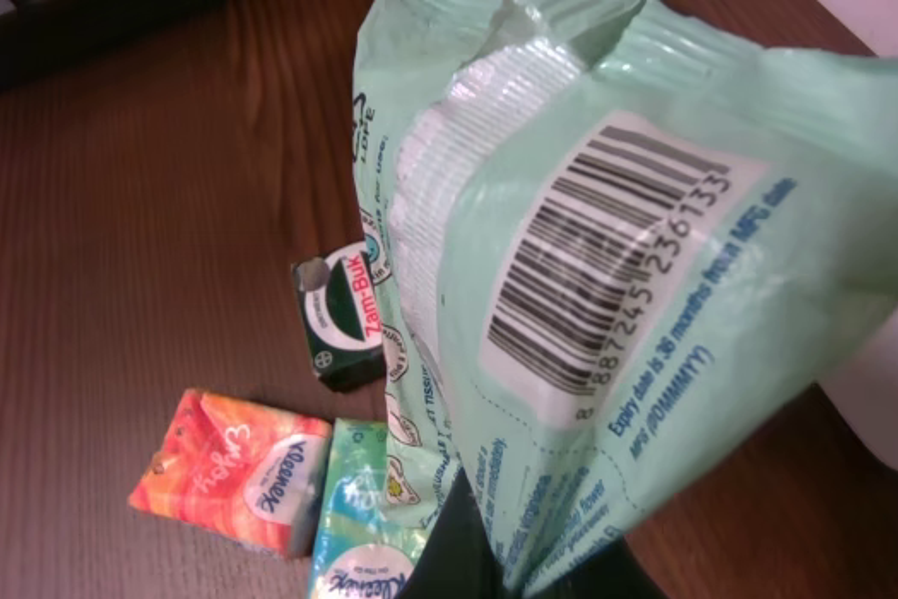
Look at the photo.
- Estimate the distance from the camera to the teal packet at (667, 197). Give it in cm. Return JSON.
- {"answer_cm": 5.8}
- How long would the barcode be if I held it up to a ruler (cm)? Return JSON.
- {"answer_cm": 3.1}
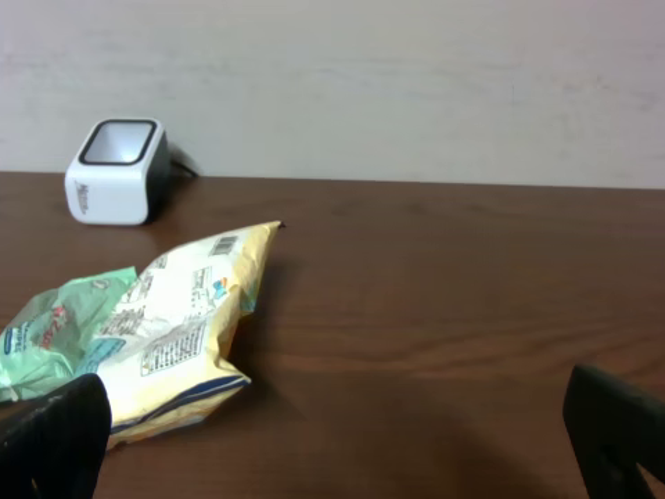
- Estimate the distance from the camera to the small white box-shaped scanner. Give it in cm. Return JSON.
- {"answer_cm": 47.2}
